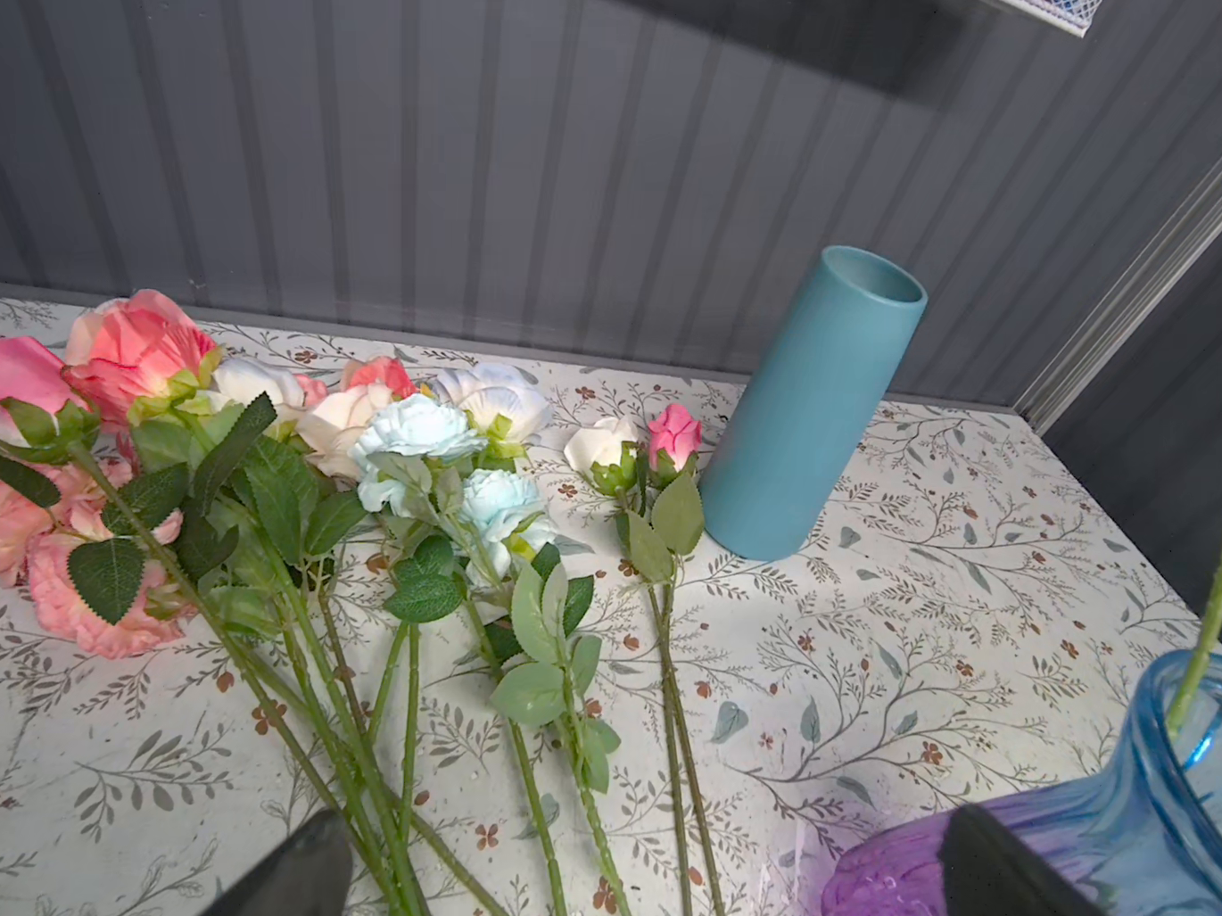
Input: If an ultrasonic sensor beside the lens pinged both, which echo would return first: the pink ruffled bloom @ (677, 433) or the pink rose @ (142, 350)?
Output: the pink rose
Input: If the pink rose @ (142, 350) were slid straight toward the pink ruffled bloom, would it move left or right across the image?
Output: right
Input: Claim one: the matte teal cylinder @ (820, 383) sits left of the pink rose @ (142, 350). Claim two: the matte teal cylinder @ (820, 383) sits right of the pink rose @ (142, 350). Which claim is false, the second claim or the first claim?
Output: the first claim
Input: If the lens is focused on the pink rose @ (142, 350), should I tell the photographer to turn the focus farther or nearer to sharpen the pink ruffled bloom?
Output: farther
